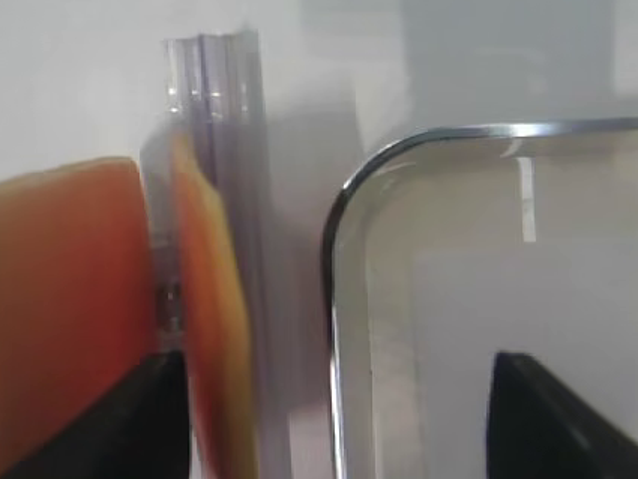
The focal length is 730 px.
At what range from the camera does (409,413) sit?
0.204 metres

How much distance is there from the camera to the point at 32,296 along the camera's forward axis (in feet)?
0.380

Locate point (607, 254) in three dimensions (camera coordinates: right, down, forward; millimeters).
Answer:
(75, 4, 191)

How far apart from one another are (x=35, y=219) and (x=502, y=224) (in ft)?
0.386

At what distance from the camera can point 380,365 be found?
0.655ft

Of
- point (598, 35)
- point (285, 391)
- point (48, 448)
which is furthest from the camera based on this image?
point (285, 391)

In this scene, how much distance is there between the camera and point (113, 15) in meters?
0.179

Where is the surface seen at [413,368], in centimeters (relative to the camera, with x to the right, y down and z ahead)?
(2.6, 3.5, 20.1)

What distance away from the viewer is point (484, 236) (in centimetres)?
19.1

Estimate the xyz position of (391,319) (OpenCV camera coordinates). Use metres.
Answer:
(0.019, 0.021, 0.197)

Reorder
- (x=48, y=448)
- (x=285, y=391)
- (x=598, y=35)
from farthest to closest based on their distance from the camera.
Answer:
(x=285, y=391) → (x=598, y=35) → (x=48, y=448)

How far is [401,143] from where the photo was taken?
0.183 m

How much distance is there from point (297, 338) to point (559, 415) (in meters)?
0.109

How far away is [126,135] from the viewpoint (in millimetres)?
186

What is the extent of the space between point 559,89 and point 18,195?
0.127 m

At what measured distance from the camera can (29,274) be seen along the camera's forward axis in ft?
0.378

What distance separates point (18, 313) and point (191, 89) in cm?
8.7

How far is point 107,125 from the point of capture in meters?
0.186

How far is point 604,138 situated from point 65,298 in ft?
0.433

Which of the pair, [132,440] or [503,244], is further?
[503,244]

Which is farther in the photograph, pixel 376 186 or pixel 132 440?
pixel 376 186

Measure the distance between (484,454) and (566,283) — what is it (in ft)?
0.175
